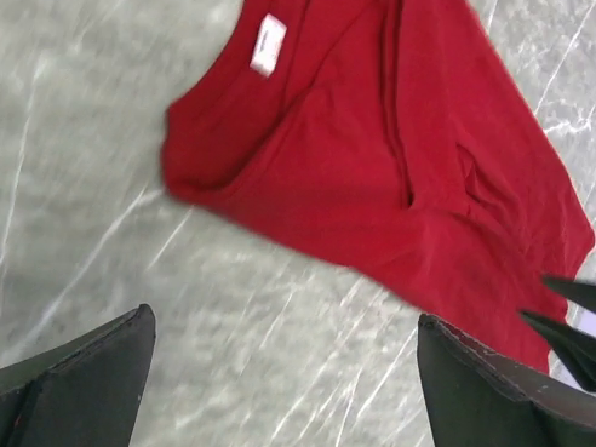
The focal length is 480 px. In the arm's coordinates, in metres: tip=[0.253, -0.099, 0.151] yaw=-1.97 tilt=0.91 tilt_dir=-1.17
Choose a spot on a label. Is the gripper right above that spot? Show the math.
Label: at (271, 29)
Where the gripper would land: (117, 243)
Gap right in the picture ≈ 0.092 m
Gap up in the picture ≈ 0.114 m
Picture right, in the arm's axes = (cos(yaw), sin(yaw)) = (cos(-1.97), sin(-1.97)) = (-0.389, -0.921)
Picture up, in the arm's axes = (-sin(yaw), cos(yaw)) = (0.921, -0.389)
Move = gap right * picture right + gap up * picture up = 0.092 * (-0.389, -0.921) + 0.114 * (0.921, -0.389) = (0.069, -0.129) m
Goal = tip + move = (0.253, -0.099) + (0.069, -0.129) = (0.322, -0.228) m
Length of the move = sqrt(0.069^2 + (-0.129)^2) = 0.146 m
Lined up (within 0.02 m)? 0.146 >= 0.02, so no
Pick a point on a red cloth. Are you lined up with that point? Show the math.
Red cloth: at (390, 154)
Where the gripper would land: (117, 243)
Gap right in the picture ≈ 0.190 m
Gap up in the picture ≈ 0.042 m
Picture right, in the arm's axes = (cos(yaw), sin(yaw)) = (cos(-1.97), sin(-1.97)) = (-0.389, -0.921)
Picture up, in the arm's axes = (-sin(yaw), cos(yaw)) = (0.921, -0.389)
Move = gap right * picture right + gap up * picture up = 0.190 * (-0.389, -0.921) + 0.042 * (0.921, -0.389) = (-0.035, -0.191) m
Goal = tip + move = (0.253, -0.099) + (-0.035, -0.191) = (0.218, -0.290) m
Length of the move = sqrt((-0.035)^2 + (-0.191)^2) = 0.194 m
Lined up (within 0.02 m)? 0.194 >= 0.02, so no
